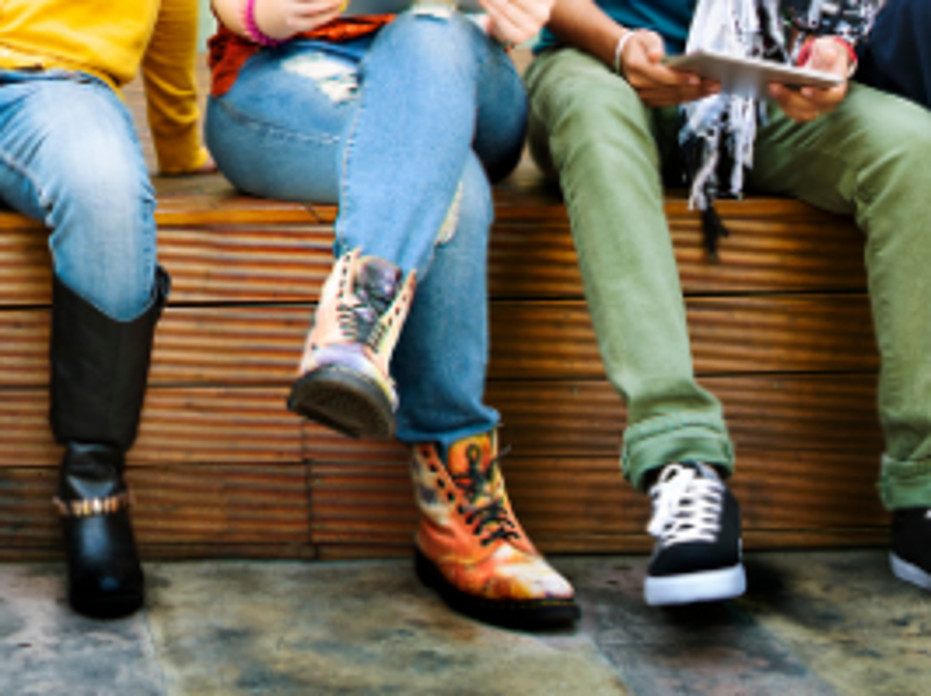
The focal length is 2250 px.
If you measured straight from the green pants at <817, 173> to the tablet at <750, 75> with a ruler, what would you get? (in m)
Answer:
0.2m
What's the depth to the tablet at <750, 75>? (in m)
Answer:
2.5m
